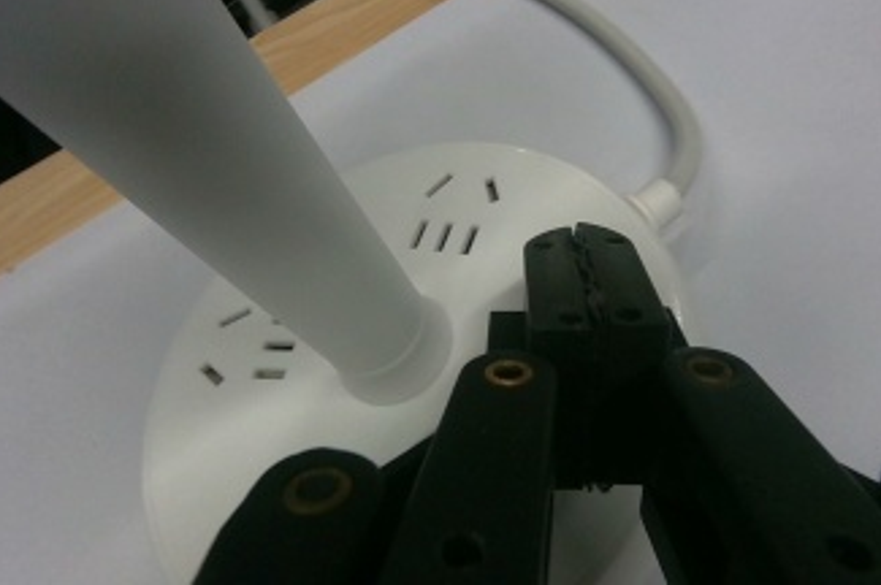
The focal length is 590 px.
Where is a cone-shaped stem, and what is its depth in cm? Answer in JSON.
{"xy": [212, 139], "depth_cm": 6.5}
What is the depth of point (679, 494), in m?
0.071
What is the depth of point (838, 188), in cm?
14.9
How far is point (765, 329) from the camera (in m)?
0.134
